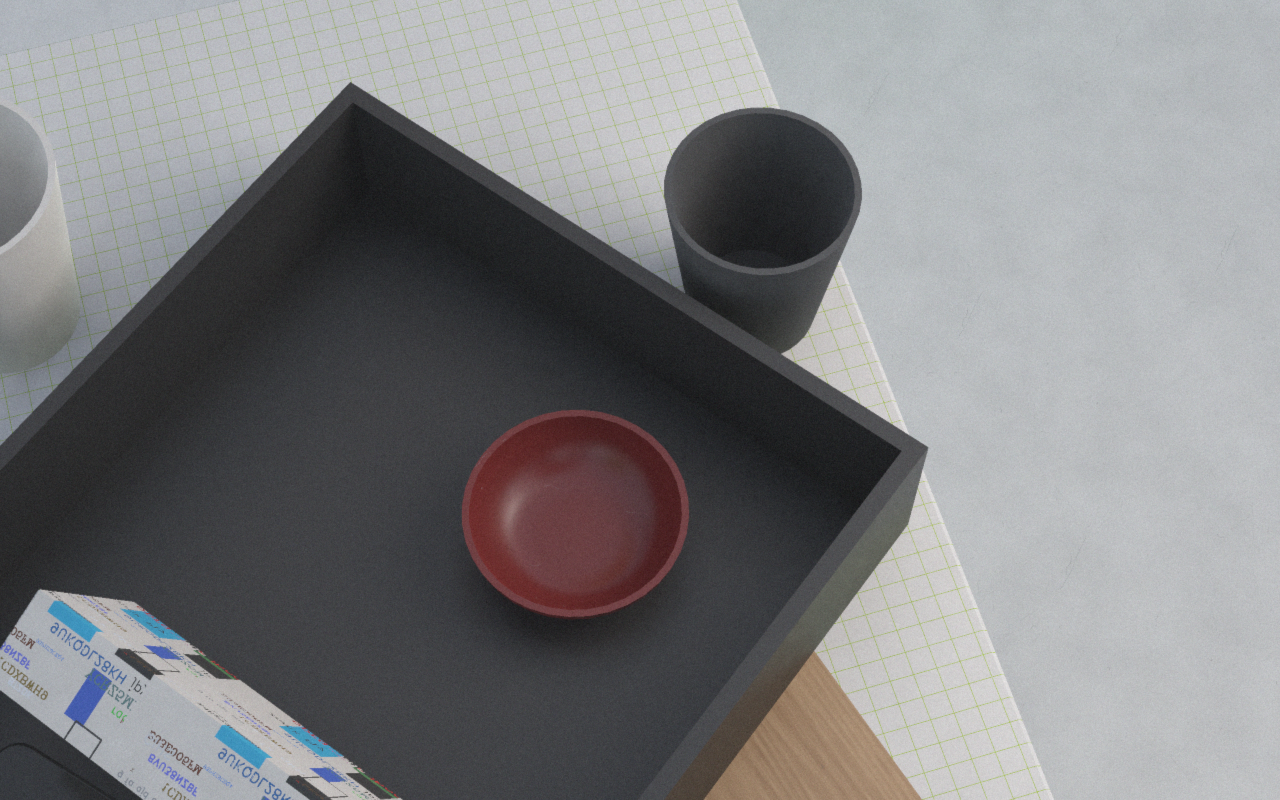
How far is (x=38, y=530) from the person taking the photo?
0.958 metres

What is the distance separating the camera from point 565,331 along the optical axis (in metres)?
1.015

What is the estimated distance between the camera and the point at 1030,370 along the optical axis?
1.939 metres

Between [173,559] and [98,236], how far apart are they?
6.71 inches

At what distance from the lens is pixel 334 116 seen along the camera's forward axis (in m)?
0.982

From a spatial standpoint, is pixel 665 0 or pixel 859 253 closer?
pixel 665 0

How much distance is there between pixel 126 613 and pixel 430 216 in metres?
0.233

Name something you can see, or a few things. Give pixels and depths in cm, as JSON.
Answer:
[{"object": "bowl", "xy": [575, 514], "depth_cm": 97.0}]

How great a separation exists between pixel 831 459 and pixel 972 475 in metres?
0.958

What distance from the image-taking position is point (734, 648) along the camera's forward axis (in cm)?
94.6

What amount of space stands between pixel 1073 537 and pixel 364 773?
1072 millimetres

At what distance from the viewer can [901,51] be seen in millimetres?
2091

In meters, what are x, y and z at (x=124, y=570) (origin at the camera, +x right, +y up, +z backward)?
(-0.218, -0.072, -0.961)

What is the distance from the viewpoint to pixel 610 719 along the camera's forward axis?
0.932 m

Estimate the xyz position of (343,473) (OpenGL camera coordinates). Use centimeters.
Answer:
(-12.8, -3.2, -98.3)

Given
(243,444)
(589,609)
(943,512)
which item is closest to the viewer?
(589,609)

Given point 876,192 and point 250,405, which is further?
point 876,192

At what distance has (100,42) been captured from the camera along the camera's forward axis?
1.092 m
